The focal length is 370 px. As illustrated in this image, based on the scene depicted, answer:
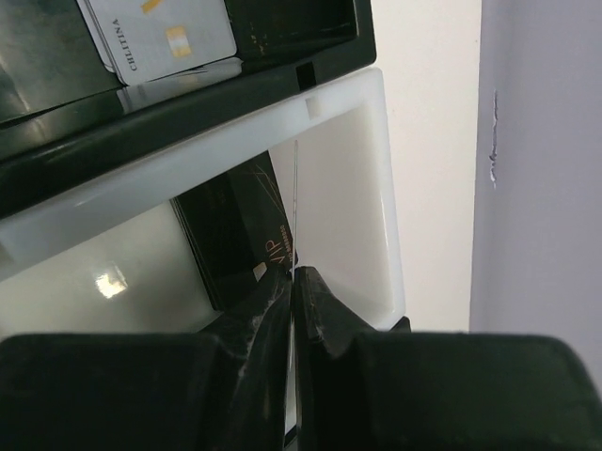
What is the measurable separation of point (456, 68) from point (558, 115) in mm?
118

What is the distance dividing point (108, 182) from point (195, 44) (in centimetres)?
9.7

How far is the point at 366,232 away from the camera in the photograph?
165 mm

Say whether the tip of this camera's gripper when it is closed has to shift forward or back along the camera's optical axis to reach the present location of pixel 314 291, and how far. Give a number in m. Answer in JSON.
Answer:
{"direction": "back", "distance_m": 0.045}

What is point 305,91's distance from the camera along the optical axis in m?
0.112

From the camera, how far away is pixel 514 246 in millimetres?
429

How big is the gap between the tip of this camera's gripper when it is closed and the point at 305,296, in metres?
0.049

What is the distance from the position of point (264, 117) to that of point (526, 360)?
0.088 meters

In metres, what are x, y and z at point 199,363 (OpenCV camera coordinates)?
(-0.009, 0.012, 0.032)

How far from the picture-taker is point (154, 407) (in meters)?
0.029

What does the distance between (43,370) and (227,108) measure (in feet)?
0.255

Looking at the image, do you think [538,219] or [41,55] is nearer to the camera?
[41,55]

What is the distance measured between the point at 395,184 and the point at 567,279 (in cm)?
25.5

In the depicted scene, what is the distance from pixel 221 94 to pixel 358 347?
0.079 meters

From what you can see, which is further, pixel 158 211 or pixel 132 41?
pixel 158 211

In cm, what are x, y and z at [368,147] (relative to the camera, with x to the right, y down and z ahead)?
(2.6, -2.8, 14.0)

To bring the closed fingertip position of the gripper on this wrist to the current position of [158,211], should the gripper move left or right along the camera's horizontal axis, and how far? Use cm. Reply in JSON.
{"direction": "left", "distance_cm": 6.1}

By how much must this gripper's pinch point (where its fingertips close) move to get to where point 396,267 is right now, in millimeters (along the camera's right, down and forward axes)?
(49, 2, 25)

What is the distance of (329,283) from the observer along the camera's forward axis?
0.200 meters

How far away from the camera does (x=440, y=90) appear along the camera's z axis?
30.0 cm

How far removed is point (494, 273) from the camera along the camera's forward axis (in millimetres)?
465

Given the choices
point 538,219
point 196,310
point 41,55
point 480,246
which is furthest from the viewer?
point 480,246

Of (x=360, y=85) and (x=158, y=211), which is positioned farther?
(x=158, y=211)

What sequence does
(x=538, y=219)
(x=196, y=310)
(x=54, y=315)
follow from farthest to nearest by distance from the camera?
(x=538, y=219)
(x=196, y=310)
(x=54, y=315)

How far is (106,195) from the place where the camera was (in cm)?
8.1

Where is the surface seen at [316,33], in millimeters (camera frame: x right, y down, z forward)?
(6, -68, 132)

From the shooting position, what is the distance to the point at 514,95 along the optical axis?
0.362m
